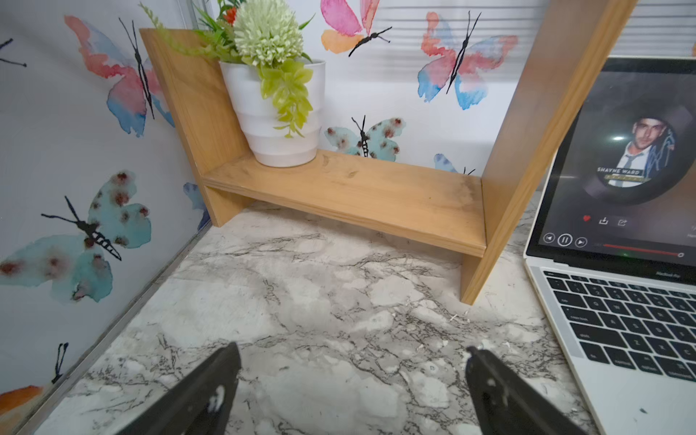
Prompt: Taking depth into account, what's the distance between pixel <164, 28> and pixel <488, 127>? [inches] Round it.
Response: approx. 18 in

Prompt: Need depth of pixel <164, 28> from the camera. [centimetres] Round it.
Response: approx. 23 cm

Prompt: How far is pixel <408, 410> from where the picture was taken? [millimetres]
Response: approx. 185 mm

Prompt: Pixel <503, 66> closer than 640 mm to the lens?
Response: yes

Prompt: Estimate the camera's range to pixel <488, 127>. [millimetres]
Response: approx. 429 mm

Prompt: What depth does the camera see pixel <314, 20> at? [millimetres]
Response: approx. 376 mm

